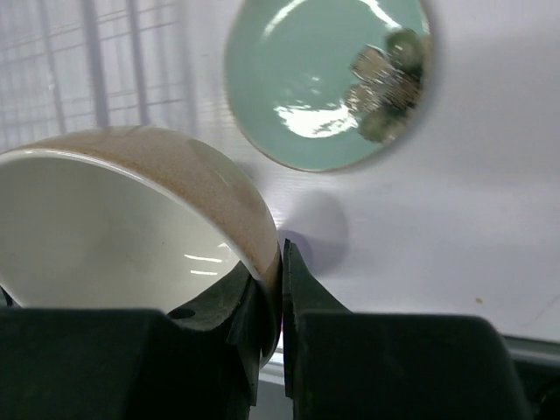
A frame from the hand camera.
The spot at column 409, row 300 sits 34.7 centimeters from the camera.
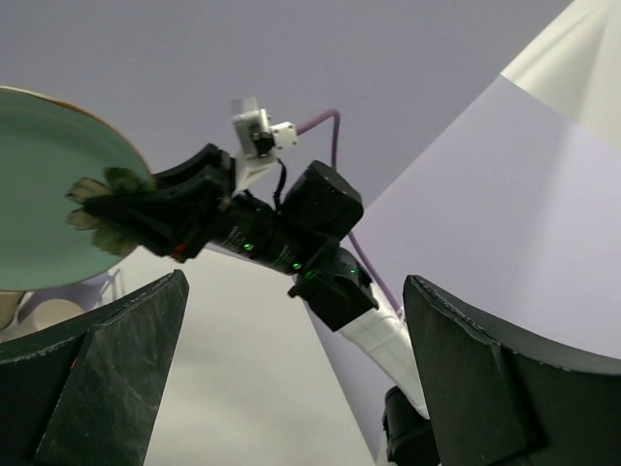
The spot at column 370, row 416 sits 101.3 centimeters from the camera.
